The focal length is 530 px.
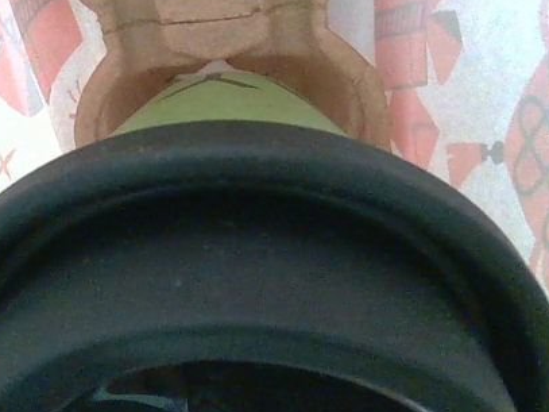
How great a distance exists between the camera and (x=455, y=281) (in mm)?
66

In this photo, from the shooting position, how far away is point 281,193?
0.06m

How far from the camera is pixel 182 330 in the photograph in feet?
0.15

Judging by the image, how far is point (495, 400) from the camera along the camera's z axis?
2.23 inches

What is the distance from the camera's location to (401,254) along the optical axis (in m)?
0.06

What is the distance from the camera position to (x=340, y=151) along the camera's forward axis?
57 millimetres

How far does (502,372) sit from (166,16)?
0.14 metres

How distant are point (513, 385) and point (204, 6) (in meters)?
0.14

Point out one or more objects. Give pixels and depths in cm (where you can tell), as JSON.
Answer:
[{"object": "black lid", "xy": [223, 245], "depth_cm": 5.5}, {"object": "green cup", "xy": [216, 103]}]

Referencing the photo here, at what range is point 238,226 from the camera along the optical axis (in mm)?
57

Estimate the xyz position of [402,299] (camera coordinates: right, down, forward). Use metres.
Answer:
(0.013, 0.010, 0.057)

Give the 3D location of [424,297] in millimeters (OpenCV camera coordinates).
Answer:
(16, 10, 59)

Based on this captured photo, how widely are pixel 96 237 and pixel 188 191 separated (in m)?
0.01

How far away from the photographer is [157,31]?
6.76 inches

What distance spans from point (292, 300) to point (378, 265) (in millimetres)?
13
